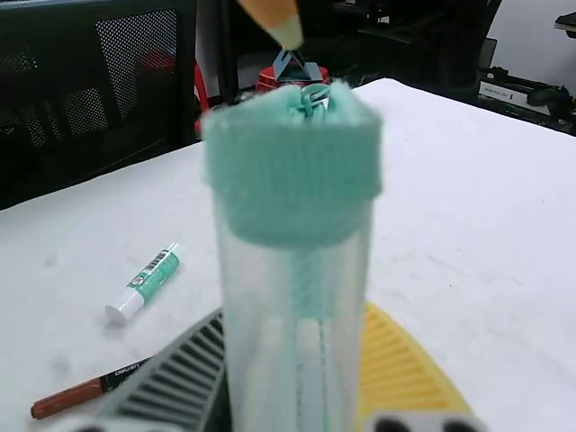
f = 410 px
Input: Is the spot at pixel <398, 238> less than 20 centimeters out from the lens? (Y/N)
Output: N
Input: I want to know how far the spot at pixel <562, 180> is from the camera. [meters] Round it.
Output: 0.45
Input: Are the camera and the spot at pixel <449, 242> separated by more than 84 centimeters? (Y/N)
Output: N
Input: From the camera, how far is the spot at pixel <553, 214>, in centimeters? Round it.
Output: 41
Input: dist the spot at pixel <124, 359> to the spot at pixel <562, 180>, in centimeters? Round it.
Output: 48
